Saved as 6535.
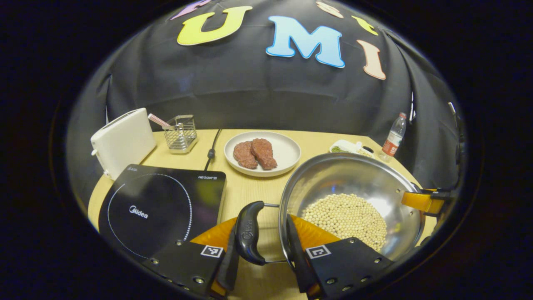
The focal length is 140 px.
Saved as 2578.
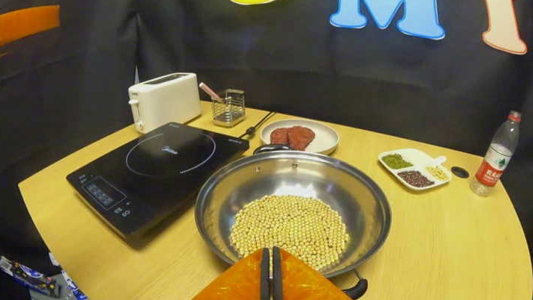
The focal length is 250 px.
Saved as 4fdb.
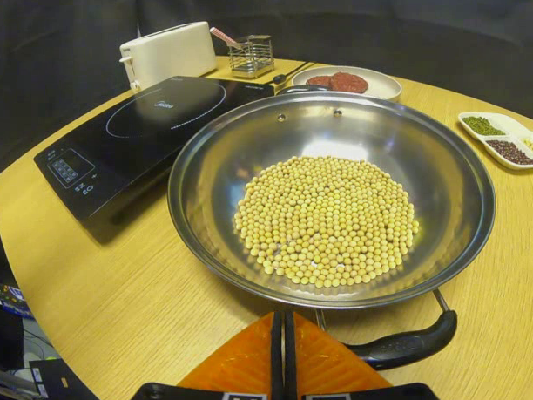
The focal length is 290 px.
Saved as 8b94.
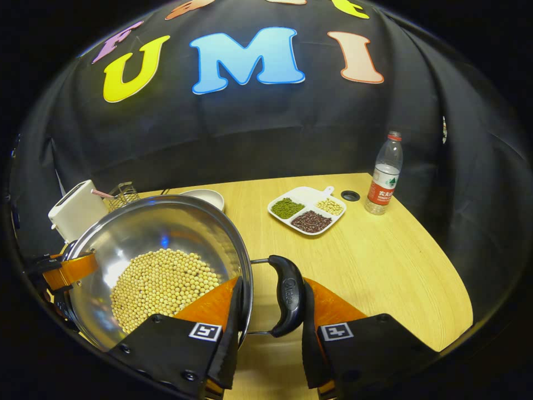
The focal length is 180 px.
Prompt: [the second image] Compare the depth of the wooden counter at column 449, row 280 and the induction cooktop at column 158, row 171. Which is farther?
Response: the induction cooktop

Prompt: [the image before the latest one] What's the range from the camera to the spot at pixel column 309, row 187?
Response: 26.8 cm

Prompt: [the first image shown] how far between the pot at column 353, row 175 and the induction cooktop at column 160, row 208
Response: 34.9 cm

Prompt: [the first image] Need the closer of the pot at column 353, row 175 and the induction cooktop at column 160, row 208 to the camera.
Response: the induction cooktop

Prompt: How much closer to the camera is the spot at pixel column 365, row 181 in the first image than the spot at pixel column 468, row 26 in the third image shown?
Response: 15.3 cm

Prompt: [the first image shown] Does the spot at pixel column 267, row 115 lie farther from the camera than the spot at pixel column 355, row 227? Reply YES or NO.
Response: YES

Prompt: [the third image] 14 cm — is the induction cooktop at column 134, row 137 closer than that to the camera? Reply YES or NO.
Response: NO

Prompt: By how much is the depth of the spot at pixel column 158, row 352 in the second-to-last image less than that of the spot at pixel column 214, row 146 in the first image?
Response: 24.3 cm

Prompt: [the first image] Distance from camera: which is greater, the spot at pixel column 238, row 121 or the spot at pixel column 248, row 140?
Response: the spot at pixel column 238, row 121

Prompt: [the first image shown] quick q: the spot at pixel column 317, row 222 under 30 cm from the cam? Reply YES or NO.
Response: YES

